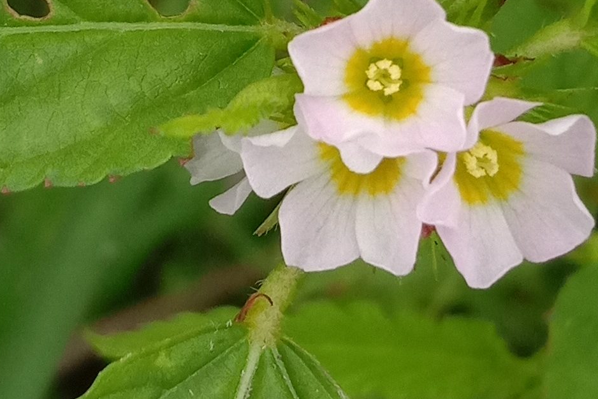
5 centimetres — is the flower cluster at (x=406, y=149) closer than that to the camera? No
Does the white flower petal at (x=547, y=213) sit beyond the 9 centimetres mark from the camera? Yes
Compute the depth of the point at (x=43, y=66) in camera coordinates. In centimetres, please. Roughly 11.8 centimetres
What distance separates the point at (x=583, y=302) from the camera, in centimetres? Roughly 13.5 centimetres
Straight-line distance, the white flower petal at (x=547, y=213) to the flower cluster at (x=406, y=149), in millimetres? Roughly 12 millimetres
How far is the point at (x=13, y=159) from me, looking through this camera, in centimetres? Roughly 11.5 centimetres
